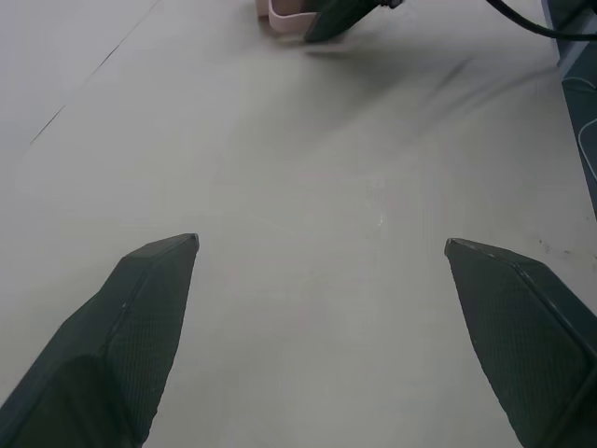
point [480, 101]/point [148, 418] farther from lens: point [480, 101]
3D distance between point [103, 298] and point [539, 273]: 8.1 cm
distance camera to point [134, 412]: 6.4 cm
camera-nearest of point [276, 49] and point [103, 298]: point [103, 298]
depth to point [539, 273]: 7.1 cm
